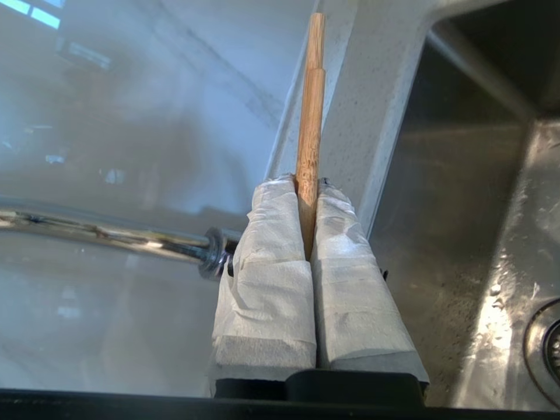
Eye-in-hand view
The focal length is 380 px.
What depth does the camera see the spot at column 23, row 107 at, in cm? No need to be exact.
about 27 cm
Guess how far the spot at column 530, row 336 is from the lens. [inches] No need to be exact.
about 16 in
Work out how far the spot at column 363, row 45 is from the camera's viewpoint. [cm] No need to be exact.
about 40 cm
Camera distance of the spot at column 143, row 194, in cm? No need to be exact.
about 33 cm
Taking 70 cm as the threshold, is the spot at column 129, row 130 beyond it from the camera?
no
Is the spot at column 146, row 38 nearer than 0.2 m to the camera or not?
no
